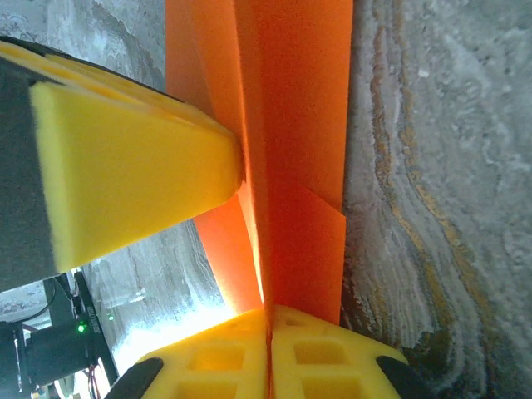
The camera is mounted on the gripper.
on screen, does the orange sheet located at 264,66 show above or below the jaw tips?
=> above
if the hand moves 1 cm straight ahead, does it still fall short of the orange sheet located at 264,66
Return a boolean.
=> true
